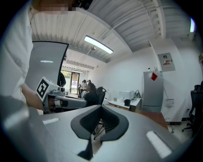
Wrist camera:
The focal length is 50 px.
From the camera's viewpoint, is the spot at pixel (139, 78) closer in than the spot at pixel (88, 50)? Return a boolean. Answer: True
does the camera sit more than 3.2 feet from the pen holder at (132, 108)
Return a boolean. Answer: False
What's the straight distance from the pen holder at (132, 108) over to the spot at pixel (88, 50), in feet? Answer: 8.9
